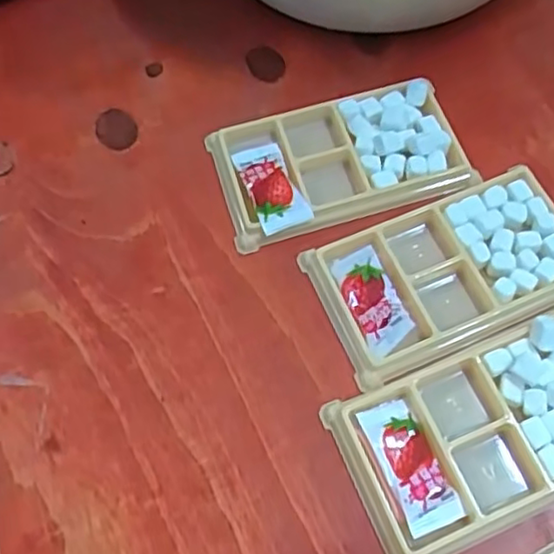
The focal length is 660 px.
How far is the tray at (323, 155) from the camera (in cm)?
36.9
